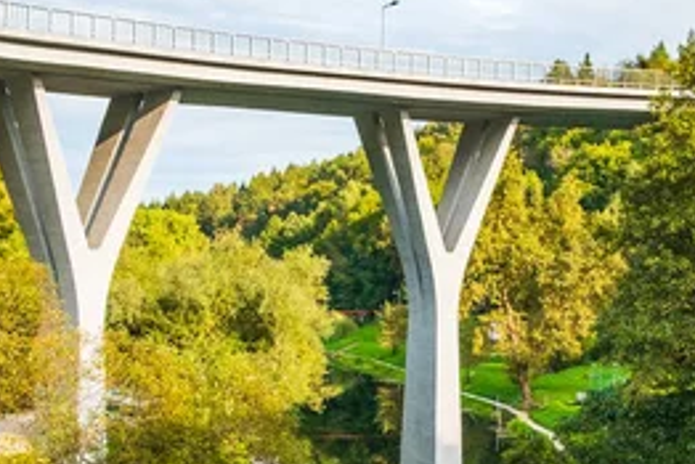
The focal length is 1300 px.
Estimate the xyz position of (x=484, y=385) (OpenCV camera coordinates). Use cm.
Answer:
(616, 693, 5837)

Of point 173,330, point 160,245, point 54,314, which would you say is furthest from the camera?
point 160,245

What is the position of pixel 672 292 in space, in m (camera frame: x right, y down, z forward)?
(3.80, 0.72, 14.95)

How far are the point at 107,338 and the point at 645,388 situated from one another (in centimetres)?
762

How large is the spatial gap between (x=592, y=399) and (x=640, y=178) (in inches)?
120

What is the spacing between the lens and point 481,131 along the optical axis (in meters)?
39.8

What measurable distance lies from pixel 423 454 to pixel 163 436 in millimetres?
19909

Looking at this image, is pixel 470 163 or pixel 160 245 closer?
pixel 470 163

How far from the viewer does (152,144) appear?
33866 millimetres

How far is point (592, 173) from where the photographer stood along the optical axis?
200ft

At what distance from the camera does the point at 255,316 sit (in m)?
39.3

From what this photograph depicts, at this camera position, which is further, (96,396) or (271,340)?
(271,340)

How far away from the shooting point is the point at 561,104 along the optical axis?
1530 inches

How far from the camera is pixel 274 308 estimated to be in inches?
1533

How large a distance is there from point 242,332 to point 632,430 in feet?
80.9

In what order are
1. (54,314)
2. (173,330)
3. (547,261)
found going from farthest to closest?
1. (547,261)
2. (173,330)
3. (54,314)

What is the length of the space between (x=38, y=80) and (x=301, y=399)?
36.6ft

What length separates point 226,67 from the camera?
1302 inches

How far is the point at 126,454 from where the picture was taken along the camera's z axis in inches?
666

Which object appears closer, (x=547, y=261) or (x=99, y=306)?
(x=99, y=306)

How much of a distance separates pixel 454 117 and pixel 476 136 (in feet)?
2.83

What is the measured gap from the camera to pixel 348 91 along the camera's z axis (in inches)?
1377

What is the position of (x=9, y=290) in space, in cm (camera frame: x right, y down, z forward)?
(-430, 75, 1737)
